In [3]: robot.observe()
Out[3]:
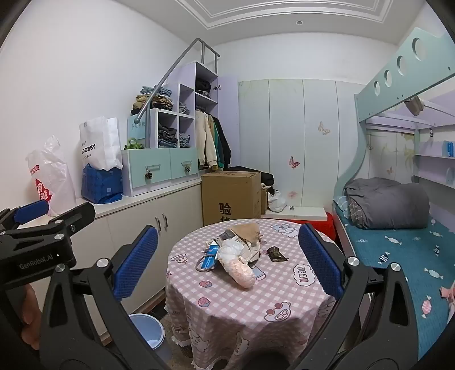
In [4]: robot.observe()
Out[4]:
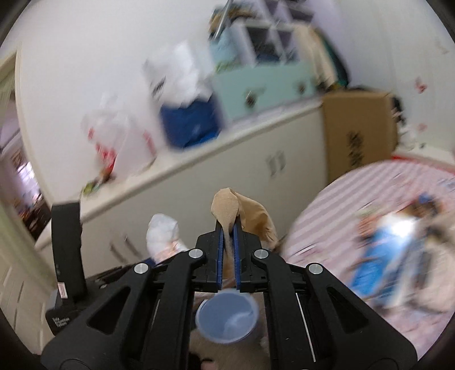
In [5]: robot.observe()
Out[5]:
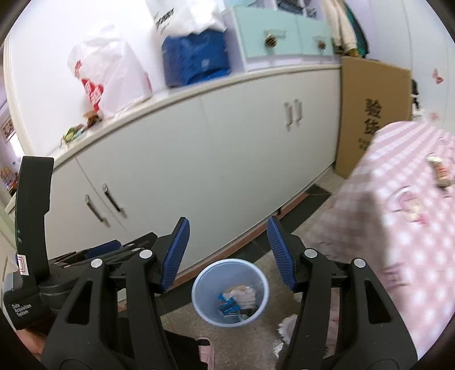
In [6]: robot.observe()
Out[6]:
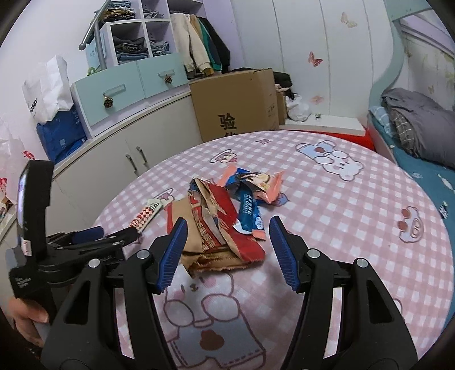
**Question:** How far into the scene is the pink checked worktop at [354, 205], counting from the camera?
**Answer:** 17.9 centimeters

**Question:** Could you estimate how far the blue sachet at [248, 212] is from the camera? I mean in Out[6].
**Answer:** 19.5 centimeters

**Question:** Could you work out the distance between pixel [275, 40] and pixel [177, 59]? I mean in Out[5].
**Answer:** 40.9 centimeters

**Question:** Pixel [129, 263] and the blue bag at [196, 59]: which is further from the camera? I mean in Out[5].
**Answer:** the blue bag at [196, 59]

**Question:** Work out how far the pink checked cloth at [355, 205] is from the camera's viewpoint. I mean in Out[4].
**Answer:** 26.6 centimeters

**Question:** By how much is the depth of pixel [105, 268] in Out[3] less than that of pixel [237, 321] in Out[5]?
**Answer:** 44.6 centimeters

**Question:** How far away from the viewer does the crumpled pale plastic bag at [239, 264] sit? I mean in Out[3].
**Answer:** 37.1 centimeters

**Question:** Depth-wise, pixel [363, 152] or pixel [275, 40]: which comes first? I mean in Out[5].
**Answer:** pixel [275, 40]

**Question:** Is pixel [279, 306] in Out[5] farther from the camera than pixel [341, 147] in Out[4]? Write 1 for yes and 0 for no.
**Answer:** 0

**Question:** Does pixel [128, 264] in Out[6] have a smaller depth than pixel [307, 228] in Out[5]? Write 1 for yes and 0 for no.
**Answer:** 1

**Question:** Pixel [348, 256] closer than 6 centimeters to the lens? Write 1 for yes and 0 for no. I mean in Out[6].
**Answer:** 0

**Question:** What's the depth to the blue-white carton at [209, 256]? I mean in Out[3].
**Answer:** 47.4 centimeters

